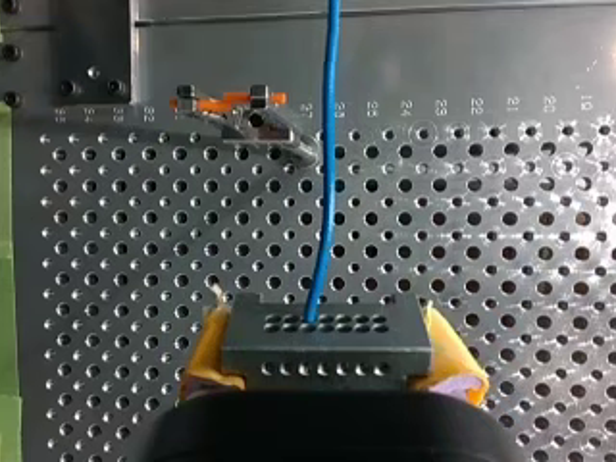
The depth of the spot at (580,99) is 329 mm.
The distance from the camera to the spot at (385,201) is 353 mm.
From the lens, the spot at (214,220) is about 368 mm away.
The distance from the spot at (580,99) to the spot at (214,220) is 227 mm.
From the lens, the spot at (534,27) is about 331 mm away.
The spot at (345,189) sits 351 mm from the camera.
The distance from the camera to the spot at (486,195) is 338 mm.
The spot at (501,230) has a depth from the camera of 338 mm.
